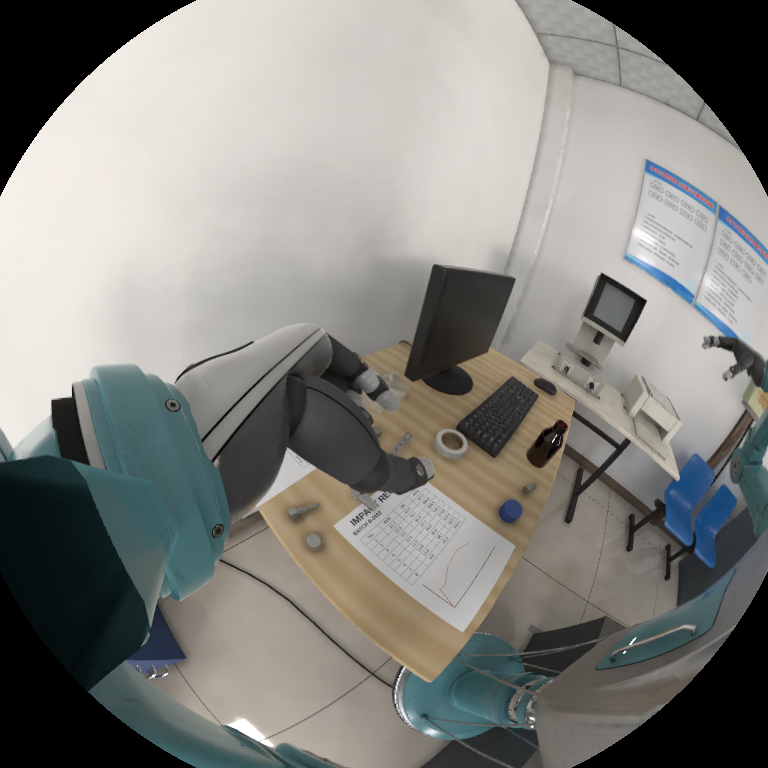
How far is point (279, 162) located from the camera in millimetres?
365

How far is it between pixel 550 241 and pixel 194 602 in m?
2.791

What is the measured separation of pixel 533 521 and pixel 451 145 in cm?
117.3

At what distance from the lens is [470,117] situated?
56.4cm

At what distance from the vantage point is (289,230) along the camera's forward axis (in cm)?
48.9

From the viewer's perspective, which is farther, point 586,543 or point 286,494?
point 586,543

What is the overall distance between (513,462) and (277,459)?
66.1cm

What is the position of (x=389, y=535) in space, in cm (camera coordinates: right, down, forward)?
(1.0, 26.8, 40.3)

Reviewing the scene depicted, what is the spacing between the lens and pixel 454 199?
80.5 centimetres

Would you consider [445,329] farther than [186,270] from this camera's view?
Yes

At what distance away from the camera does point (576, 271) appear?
1.268 metres

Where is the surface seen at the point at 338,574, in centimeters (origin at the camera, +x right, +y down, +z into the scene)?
(-7.3, 30.5, 33.0)

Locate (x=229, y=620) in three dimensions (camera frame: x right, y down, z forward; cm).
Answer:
(-61.8, 94.6, 58.0)

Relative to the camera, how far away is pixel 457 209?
0.853 metres

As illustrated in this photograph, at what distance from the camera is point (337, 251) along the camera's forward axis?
618mm

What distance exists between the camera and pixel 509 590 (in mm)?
867

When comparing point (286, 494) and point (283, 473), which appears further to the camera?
point (283, 473)

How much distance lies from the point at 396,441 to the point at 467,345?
0.387m

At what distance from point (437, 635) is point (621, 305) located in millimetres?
1383

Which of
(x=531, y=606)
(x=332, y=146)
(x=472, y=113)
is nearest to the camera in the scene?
(x=332, y=146)

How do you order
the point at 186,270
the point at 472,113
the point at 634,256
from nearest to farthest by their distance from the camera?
1. the point at 186,270
2. the point at 472,113
3. the point at 634,256

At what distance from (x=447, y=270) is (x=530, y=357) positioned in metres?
0.910

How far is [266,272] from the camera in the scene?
51.1 cm
